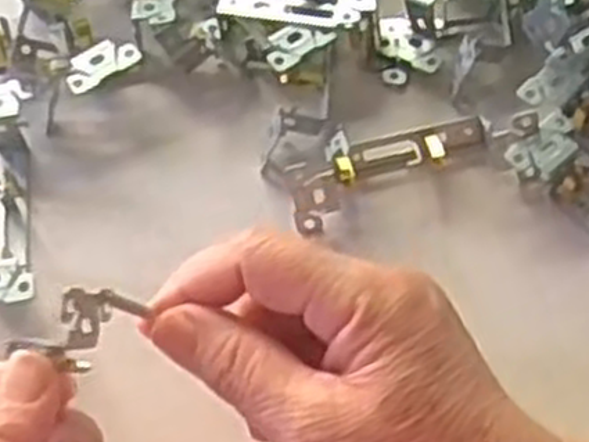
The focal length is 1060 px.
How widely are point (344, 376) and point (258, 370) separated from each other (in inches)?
1.05

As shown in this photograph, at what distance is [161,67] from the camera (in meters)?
0.488

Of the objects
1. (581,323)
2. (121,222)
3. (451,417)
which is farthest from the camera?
(121,222)

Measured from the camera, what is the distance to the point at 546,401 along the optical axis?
40.3 cm

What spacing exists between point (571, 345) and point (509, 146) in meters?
0.084

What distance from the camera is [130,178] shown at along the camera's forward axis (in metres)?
0.466

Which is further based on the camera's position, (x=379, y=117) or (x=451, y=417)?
(x=379, y=117)

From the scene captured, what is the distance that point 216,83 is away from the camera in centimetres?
48.7

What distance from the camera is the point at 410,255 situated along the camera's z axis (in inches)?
17.07

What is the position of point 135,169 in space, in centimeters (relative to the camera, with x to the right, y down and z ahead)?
(-6.9, -2.2, 46.8)

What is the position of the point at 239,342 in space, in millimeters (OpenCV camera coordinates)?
(-17, 38, 342)

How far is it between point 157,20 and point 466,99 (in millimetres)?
142

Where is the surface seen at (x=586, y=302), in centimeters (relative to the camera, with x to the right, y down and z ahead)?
(11.6, 3.3, 41.6)

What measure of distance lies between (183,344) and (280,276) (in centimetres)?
4.0

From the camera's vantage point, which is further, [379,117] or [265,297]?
[379,117]

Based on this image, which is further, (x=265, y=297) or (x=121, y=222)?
(x=121, y=222)

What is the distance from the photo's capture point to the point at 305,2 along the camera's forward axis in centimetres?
47.5

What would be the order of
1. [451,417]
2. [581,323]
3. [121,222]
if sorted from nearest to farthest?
[451,417] < [581,323] < [121,222]

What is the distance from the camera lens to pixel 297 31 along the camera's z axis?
1.526ft

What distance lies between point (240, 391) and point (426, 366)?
0.194 ft

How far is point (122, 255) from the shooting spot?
1.463 ft

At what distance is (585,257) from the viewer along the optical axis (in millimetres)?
424

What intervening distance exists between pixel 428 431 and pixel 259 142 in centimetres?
18.5
